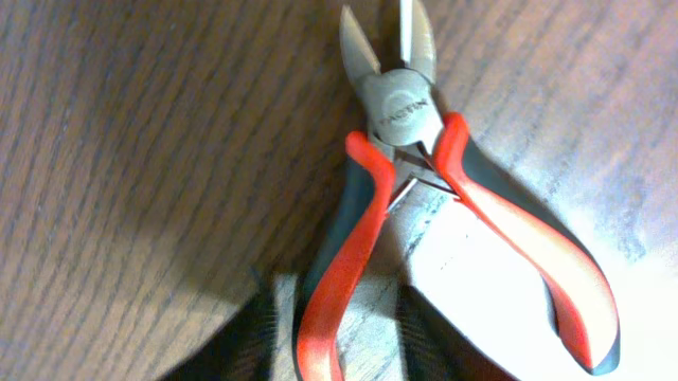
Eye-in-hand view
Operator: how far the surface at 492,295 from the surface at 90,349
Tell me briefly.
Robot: ~12.1 cm
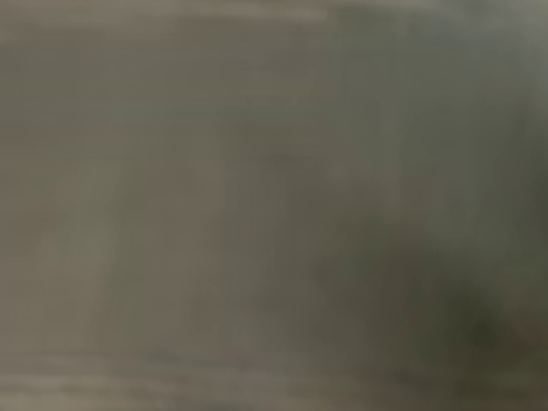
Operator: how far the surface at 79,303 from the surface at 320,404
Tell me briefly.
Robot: ~11.0 cm
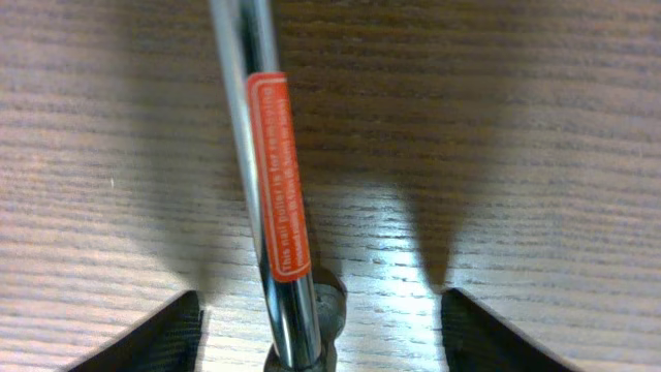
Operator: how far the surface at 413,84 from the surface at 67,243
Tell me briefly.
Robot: ~10.4 cm
